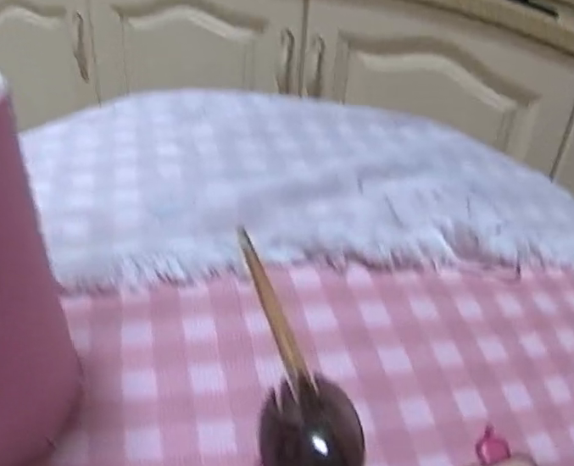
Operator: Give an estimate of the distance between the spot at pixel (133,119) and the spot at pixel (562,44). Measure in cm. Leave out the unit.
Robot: 58.8
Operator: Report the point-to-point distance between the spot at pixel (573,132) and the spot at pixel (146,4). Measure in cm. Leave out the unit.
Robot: 69.8
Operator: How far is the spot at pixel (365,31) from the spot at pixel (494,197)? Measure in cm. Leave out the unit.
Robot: 50.4
